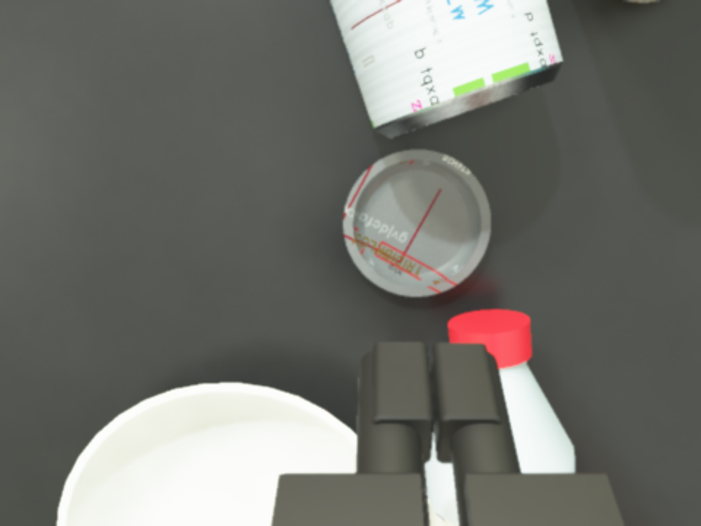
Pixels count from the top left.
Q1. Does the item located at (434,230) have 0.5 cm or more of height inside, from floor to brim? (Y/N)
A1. Y

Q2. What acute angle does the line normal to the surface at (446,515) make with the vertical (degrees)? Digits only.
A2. 55

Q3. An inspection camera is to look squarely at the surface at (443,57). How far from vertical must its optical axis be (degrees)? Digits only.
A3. 13

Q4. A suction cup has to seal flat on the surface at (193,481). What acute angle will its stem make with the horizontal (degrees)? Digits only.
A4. 90

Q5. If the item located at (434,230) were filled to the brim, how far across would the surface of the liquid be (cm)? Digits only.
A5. 5.1

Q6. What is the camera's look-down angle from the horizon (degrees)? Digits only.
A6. 79

